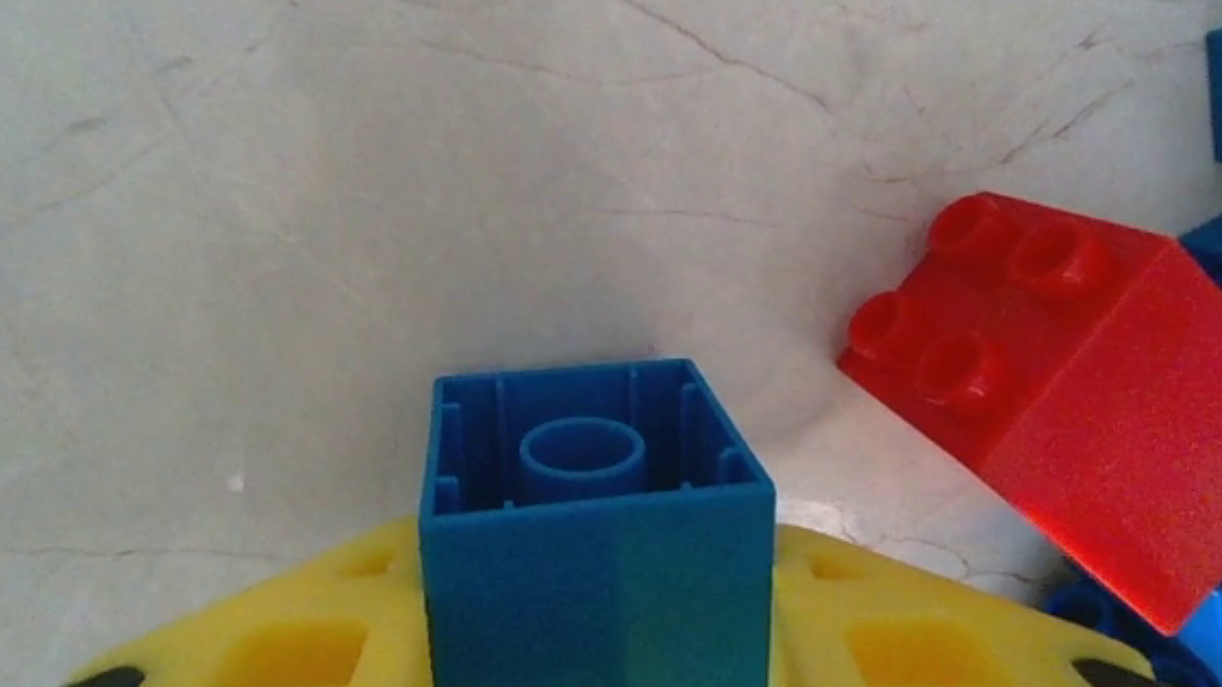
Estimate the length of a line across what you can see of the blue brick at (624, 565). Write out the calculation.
Physical size ≈ 3.0 cm
Edge pixels: (422, 565), (770, 565)
Apparent size = 770 - 422 = 348 px
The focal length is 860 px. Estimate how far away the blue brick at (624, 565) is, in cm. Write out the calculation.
Depth = focal length * physical size / apparent size = 860 * 3.0 / 348 = 7.4 cm
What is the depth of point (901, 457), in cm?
12.2
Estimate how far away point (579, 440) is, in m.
0.09
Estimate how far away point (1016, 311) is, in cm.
9.5
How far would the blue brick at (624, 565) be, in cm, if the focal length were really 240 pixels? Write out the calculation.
Depth = focal length * physical size / apparent size = 240 * 3.0 / 348 = 2.1 cm
